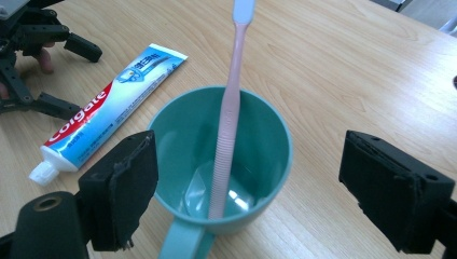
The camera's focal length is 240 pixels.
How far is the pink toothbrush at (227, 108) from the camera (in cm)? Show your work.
Actual size ~ 1.2 cm
Edges: (221, 107), (238, 110)
Size in pixels = sqrt((238 - 221)**2 + (110 - 107)**2) = 17 px
Depth = focal length * actual size / size in pixels = 240 * 1.2 / 17 = 16.9 cm
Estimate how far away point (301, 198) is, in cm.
21.7
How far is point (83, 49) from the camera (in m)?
0.300
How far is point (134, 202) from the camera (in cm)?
7.1
